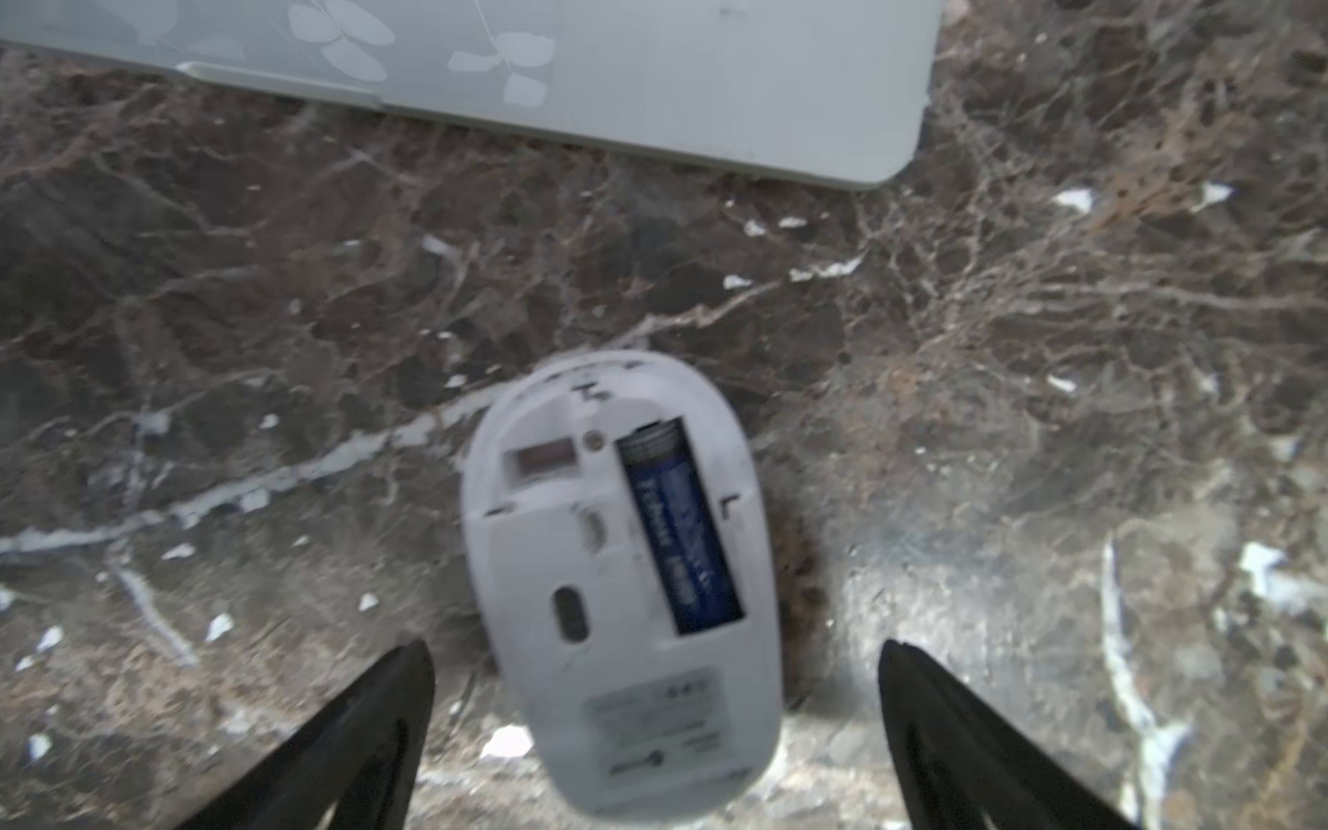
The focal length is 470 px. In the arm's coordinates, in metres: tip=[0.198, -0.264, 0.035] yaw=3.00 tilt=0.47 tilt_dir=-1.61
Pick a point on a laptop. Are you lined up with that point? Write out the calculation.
Laptop: at (772, 88)
Going straight down, the gripper lands at: (652, 666)
Error right in the picture ≈ 0.028 m
Error up in the picture ≈ 0.119 m
Picture right, in the arm's axes = (cos(yaw), sin(yaw)) = (cos(3.00), sin(3.00)) = (-0.990, 0.141)
Picture up, in the arm's axes = (-sin(yaw), cos(yaw)) = (-0.141, -0.990)
Move = error right × picture right + error up × picture up = 0.028 × (-0.990, 0.141) + 0.119 × (-0.141, -0.990) = (-0.044, -0.114) m
Target = tip + move = (0.198, -0.264) + (-0.044, -0.114) = (0.154, -0.378) m
Length of the move = √((-0.044)² + (-0.114)²) = 0.122 m
Lined up (within 0.02 m)? 0.122 ≥ 0.02, so no
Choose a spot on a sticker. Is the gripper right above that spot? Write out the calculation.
Sticker: at (661, 724)
Going straight down, the gripper lands at: (652, 666)
Error right in the picture ≈ 0.001 m
Error up in the picture ≈ -0.010 m
Picture right, in the arm's axes = (cos(yaw), sin(yaw)) = (cos(3.00), sin(3.00)) = (-0.990, 0.141)
Picture up, in the arm's axes = (-sin(yaw), cos(yaw)) = (-0.141, -0.990)
Move = error right × picture right + error up × picture up = 0.001 × (-0.990, 0.141) + (-0.010) × (-0.141, -0.990) = (0.000, 0.010) m
Target = tip + move = (0.198, -0.264) + (0.000, 0.010) = (0.198, -0.254) m
Length of the move = √(0.000² + 0.010²) = 0.010 m
Lined up (within 0.02 m)? 0.010 < 0.02, so yes
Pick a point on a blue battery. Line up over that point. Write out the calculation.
Blue battery: at (652, 451)
Going straight down, the gripper lands at: (652, 666)
Error right in the picture ≈ 0.000 m
Error up in the picture ≈ 0.041 m
Picture right, in the arm's axes = (cos(yaw), sin(yaw)) = (cos(3.00), sin(3.00)) = (-0.990, 0.141)
Picture up, in the arm's axes = (-sin(yaw), cos(yaw)) = (-0.141, -0.990)
Move = error right × picture right + error up × picture up = 0.000 × (-0.990, 0.141) + 0.041 × (-0.141, -0.990) = (-0.006, -0.041) m
Target = tip + move = (0.198, -0.264) + (-0.006, -0.041) = (0.192, -0.305) m
Length of the move = √((-0.006)² + (-0.041)²) = 0.041 m
Already lined up (within 0.02 m)? 0.041 ≥ 0.02, so no
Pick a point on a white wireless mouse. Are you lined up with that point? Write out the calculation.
White wireless mouse: at (611, 491)
Going straight down, the gripper lands at: (652, 666)
Error right in the picture ≈ -0.008 m
Error up in the picture ≈ 0.034 m
Picture right, in the arm's axes = (cos(yaw), sin(yaw)) = (cos(3.00), sin(3.00)) = (-0.990, 0.141)
Picture up, in the arm's axes = (-sin(yaw), cos(yaw)) = (-0.141, -0.990)
Move = error right × picture right + error up × picture up = -0.008 × (-0.990, 0.141) + 0.034 × (-0.141, -0.990) = (0.003, -0.035) m
Target = tip + move = (0.198, -0.264) + (0.003, -0.035) = (0.201, -0.299) m
Length of the move = √(0.003² + (-0.035)²) = 0.035 m
Lined up (within 0.02 m)? 0.035 ≥ 0.02, so no
